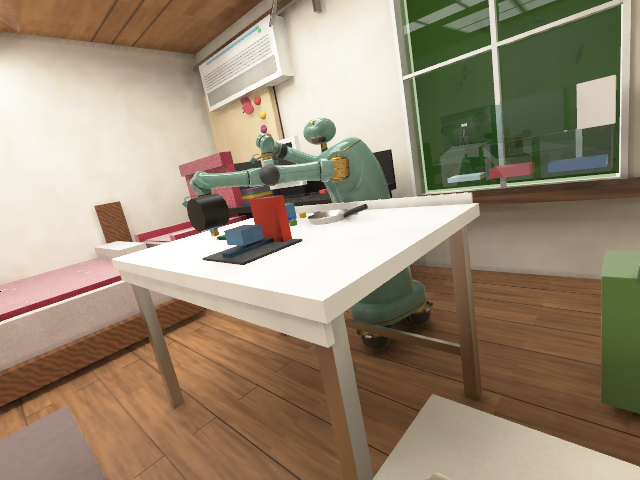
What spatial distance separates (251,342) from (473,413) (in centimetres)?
156.0

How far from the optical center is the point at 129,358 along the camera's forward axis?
2.219 metres

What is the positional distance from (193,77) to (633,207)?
4.578 meters

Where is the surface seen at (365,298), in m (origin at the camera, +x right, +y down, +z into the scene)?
(0.244, 0.314, 1.752)

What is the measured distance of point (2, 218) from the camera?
2.958 m

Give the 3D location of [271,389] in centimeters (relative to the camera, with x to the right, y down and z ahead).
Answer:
(-24.0, 73.9, 161.6)

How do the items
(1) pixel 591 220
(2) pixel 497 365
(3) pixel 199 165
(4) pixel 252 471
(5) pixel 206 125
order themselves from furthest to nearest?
(5) pixel 206 125 → (3) pixel 199 165 → (1) pixel 591 220 → (2) pixel 497 365 → (4) pixel 252 471

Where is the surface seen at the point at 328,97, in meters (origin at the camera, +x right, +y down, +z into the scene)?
(0.079, -1.332, 3.055)

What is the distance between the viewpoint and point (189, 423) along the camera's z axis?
1.489 metres

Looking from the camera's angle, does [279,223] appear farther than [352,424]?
Yes

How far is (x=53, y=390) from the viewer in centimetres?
199.5

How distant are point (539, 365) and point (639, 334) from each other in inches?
19.67

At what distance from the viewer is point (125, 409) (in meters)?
1.678

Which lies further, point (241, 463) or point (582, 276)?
point (582, 276)

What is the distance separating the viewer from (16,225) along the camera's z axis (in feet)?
9.928

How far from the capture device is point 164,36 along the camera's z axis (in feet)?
11.816

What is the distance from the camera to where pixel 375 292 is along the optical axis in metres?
1.718

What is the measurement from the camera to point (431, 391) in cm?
140.3

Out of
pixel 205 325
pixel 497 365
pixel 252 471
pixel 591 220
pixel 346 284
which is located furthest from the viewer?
pixel 205 325

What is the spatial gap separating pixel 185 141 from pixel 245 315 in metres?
3.960

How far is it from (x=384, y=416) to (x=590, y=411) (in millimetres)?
727

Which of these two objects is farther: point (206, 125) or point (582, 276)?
point (206, 125)

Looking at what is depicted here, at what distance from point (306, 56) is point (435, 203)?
8.163ft
